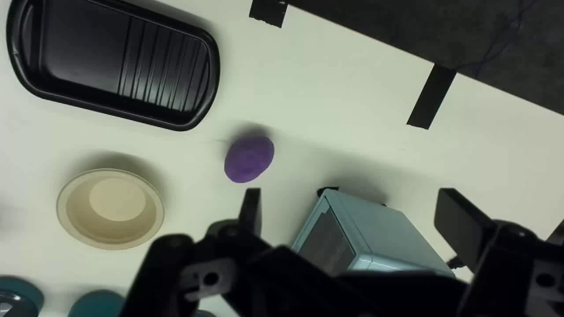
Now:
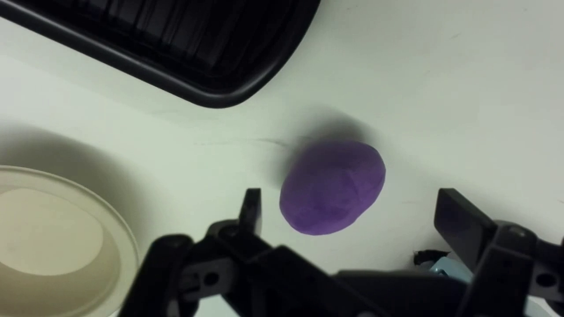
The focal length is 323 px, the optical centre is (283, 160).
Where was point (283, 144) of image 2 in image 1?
[224, 141]
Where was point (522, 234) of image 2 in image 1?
on the gripper
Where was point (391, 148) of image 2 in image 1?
[283, 134]
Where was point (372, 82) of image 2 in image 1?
[261, 104]
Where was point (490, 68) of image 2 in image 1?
[325, 86]
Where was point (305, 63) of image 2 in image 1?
[224, 101]
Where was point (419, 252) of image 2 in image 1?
[320, 188]
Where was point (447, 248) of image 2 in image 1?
[337, 185]
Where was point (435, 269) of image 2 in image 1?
[322, 196]
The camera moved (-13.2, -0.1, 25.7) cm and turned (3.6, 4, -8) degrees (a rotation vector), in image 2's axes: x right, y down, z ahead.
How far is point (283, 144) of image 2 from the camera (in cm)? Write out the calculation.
In image 1: (224, 141)
Lens distortion: small
With the camera's turn undone = (224, 141) rotated by (-3.6, -4, 8) degrees = (202, 151)
Parallax in x = 202 - 283 = -81 px
Pixels from centre = 202 - 283 = -81 px
Depth = (focal length · move right - pixels from centre · move ahead) / parallax = (323 · (-13.2) - (-81) · 25.7) / (-81) = (-4263.6 - (-2081.7)) / (-81) = -2181.9 / (-81) = 26.9 cm
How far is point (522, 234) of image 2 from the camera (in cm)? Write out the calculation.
In image 1: it moves with the camera, so can't triangulate
Depth ≈ 11.3 cm
